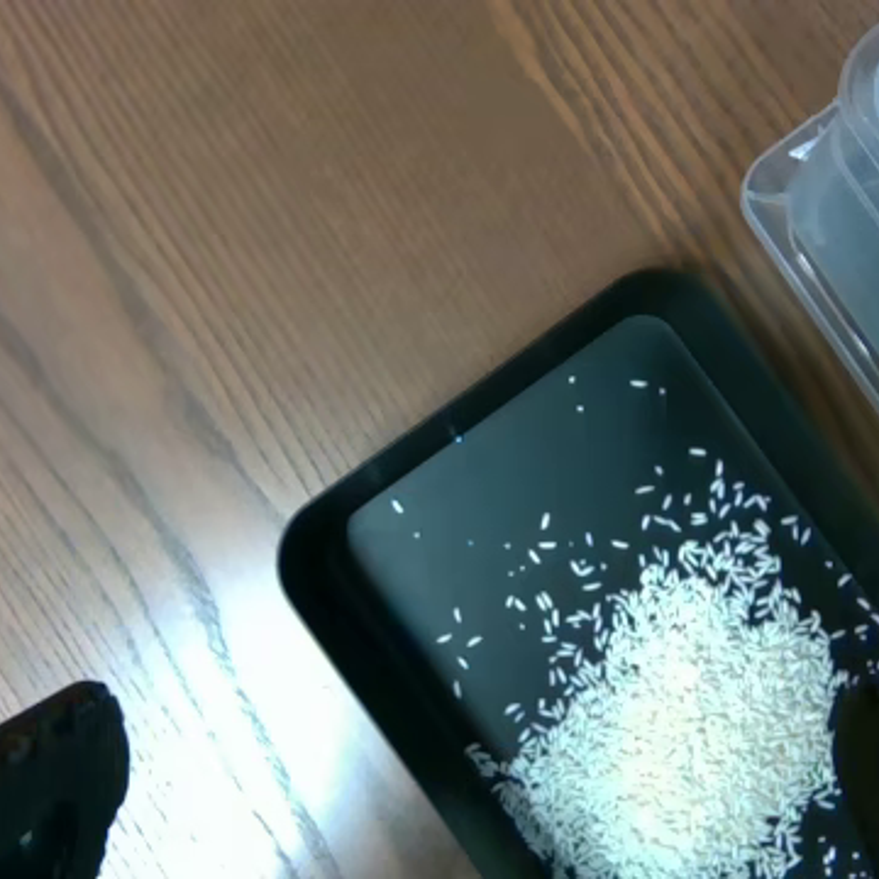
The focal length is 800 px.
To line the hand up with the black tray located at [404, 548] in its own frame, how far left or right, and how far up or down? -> Left by 1.1 inches, down by 4.3 inches
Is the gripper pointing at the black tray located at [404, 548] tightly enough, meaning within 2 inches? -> No
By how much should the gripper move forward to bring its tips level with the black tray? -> About 7.9 inches
